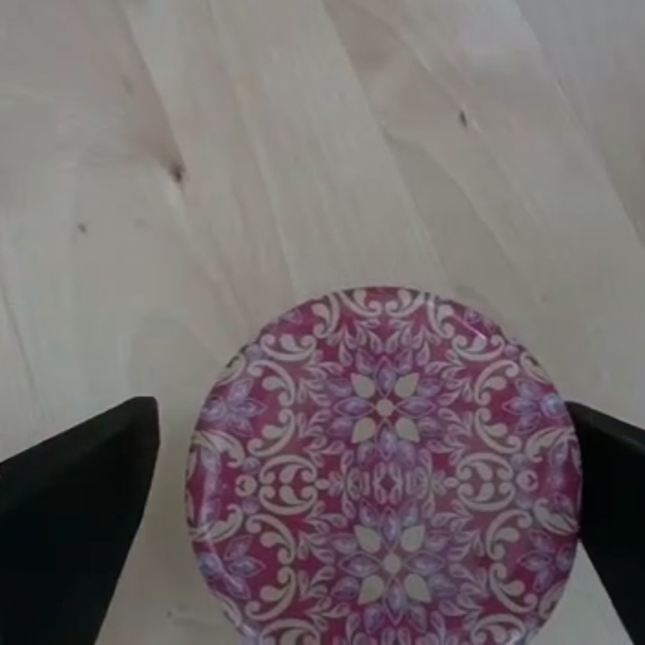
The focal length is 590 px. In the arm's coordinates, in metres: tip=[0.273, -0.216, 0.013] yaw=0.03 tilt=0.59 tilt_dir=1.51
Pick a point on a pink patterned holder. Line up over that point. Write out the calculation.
Pink patterned holder: at (382, 465)
Spot straight below the gripper: (350, 425)
Offset right in the picture: about 0.002 m
Offset up in the picture: about -0.007 m
Picture right, in the arm's axes = (cos(yaw), sin(yaw)) = (cos(0.03), sin(0.03)) = (1.000, 0.030)
Picture up, in the arm's axes = (-sin(yaw), cos(yaw)) = (-0.030, 1.000)
Move = offset right * picture right + offset up * picture up = 0.002 * (1.000, 0.030) + (-0.007) * (-0.030, 1.000) = (0.002, -0.007) m
Goal = tip + move = (0.273, -0.216) + (0.002, -0.007) = (0.275, -0.223) m
Length of the move = sqrt(0.002^2 + (-0.007)^2) = 0.007 m
Lined up before the move (within 0.02 m)? 0.007 < 0.02, so yes
